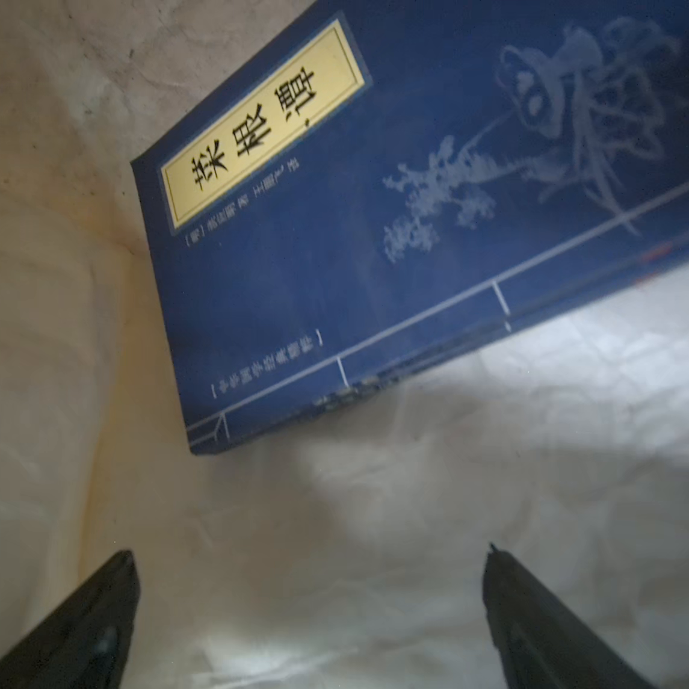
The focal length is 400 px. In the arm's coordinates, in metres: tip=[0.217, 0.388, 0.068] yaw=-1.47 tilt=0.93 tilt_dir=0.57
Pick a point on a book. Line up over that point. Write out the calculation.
Book: at (438, 218)
Spot straight below the gripper: (400, 559)
Error right in the picture ≈ 0.033 m
Error up in the picture ≈ 0.091 m
Picture right, in the arm's axes = (cos(yaw), sin(yaw)) = (cos(-1.47), sin(-1.47)) = (0.101, -0.995)
Picture up, in the arm's axes = (-sin(yaw), cos(yaw)) = (0.995, 0.101)
Move = error right × picture right + error up × picture up = 0.033 × (0.101, -0.995) + 0.091 × (0.995, 0.101) = (0.094, -0.024) m
Goal = tip + move = (0.217, 0.388) + (0.094, -0.024) = (0.311, 0.364) m
Distance to move = √(0.094² + (-0.024)²) = 0.097 m
Lined up to begin with (within 0.02 m)? 0.097 ≥ 0.02, so no
